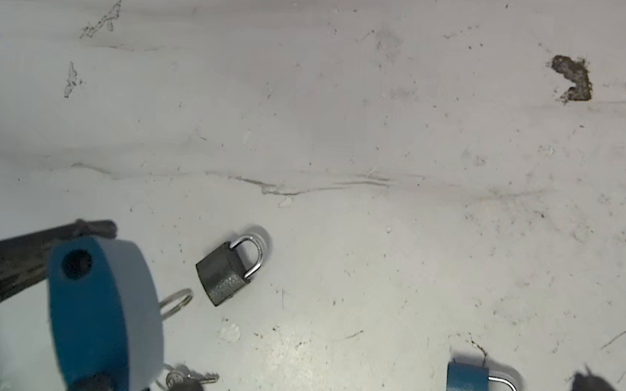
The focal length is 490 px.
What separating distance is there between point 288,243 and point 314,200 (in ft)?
0.108

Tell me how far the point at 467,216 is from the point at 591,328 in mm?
91

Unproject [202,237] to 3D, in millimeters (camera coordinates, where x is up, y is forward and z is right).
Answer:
(-26, 384, -78)

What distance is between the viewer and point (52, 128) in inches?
17.68

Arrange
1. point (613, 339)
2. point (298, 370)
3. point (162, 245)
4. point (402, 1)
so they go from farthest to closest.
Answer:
point (162, 245) → point (298, 370) → point (402, 1) → point (613, 339)

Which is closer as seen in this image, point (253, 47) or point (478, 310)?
point (478, 310)

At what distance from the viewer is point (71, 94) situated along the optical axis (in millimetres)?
441

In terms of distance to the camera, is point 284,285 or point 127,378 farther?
point 284,285

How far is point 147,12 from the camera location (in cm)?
41.1

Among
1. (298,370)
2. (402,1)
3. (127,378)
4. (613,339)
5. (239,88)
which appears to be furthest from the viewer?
(239,88)

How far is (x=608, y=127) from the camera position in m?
0.269

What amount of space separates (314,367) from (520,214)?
16.4cm

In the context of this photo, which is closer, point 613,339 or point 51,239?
point 51,239

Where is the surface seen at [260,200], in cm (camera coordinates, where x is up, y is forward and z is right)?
(-0.2, 36.5, -3.5)

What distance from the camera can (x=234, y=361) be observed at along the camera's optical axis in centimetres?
37.1

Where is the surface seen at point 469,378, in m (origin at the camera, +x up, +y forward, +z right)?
(-0.099, 0.295, 0.093)

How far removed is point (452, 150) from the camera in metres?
0.307

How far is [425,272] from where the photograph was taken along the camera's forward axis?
31.5cm

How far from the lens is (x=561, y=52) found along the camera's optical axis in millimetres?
279

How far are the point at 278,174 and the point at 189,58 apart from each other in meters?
0.117

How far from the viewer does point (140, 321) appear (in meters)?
0.129

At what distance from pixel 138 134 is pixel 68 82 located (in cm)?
8.9

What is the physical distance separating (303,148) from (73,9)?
0.822ft
